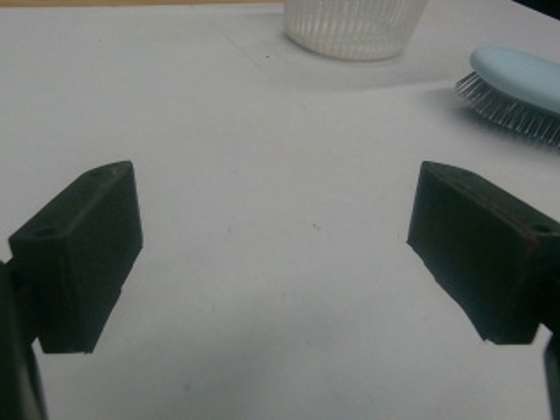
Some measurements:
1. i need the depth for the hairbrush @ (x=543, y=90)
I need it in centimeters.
It's about 28.1 cm away.
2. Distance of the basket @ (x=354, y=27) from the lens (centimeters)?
I'd estimate 32.0 cm.
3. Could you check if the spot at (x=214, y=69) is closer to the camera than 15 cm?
No
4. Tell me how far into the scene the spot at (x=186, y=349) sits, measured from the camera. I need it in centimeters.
About 12.8 cm from the camera.
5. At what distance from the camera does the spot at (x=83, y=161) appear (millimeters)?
Approximately 186 mm.
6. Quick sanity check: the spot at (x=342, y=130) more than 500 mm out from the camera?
No
